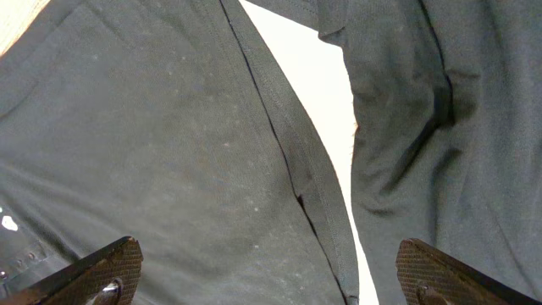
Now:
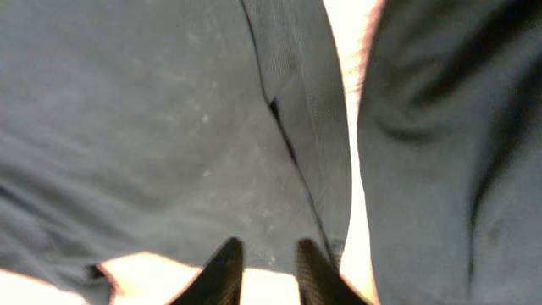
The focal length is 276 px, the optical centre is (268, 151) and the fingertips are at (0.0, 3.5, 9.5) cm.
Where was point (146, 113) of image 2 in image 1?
[216, 207]
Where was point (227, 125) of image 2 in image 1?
[271, 212]
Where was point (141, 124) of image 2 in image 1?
[212, 215]
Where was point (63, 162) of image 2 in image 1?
[148, 246]
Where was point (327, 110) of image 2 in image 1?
[332, 200]
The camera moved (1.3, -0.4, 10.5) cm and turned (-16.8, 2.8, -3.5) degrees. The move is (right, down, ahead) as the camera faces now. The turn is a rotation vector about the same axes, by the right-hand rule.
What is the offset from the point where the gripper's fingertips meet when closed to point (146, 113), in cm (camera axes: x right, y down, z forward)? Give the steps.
In image 1: (216, 207)
Lens distortion: small
Corrected for the turn = (216, 207) rotated by (16.8, -2.8, 3.5) degrees = (202, 122)
Disparity in x = 202 − 146 = 56 px
Pixels from centre = 202 − 268 = -66 px
Depth = (focal length × move right − pixels from centre × move ahead) ÷ disparity = (276 × 1.3 − (-66) × 10.5) ÷ 56 = (358.8 − (-693)) ÷ 56 = 1051.8 ÷ 56 = 18.8 cm
Right of the camera = (x − centre x) × depth ÷ focal length = (146 − 268) × 18.8 ÷ 276 = -8.3 cm
Down from the camera = (y − centre y) × depth ÷ focal length = (113 − 151) × 18.8 ÷ 276 = -2.6 cm
Offset = (right, down, depth) − fingertips = (-8.3, -2.6, 18.8) − (0.0, 3.5, 9.5) = (-8.3, -6.1, 9.3) cm
Between the fingers? no
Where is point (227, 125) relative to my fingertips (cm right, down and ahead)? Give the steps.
In image 1: (271, 212)
Lens distortion: small
Corrected for the turn = (271, 212) rotated by (16.8, -2.8, 3.5) degrees = (256, 130)
Disparity in x = 256 − 227 = 29 px
Pixels from centre = 256 − 268 = -12 px
Depth = (focal length × move right − pixels from centre × move ahead) ÷ disparity = (276 × 1.3 − (-12) × 10.5) ÷ 29 = (358.8 − (-126)) ÷ 29 = 484.8 ÷ 29 = 16.7 cm
Right of the camera = (x − centre x) × depth ÷ focal length = (227 − 268) × 16.7 ÷ 276 = -2.5 cm
Down from the camera = (y − centre y) × depth ÷ focal length = (125 − 151) × 16.7 ÷ 276 = -1.6 cm
Offset = (right, down, depth) − fingertips = (-2.5, -1.6, 16.7) − (0.0, 3.5, 9.5) = (-2.5, -5.1, 7.2) cm
Between the fingers? no
